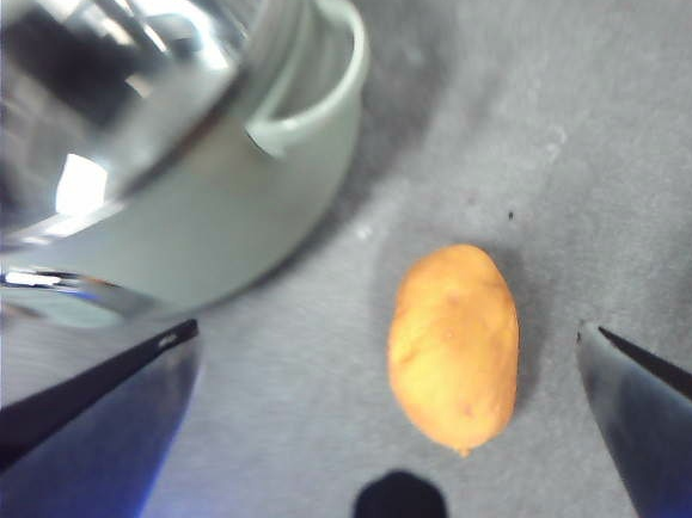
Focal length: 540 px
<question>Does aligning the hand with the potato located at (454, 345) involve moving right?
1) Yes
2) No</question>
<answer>1)</answer>
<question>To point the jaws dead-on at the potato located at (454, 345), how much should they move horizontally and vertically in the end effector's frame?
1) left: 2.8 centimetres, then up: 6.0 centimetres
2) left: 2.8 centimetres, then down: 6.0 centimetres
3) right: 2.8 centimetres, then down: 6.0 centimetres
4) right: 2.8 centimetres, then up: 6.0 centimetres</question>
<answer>3)</answer>
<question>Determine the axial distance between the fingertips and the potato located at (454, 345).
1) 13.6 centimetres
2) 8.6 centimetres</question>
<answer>2)</answer>
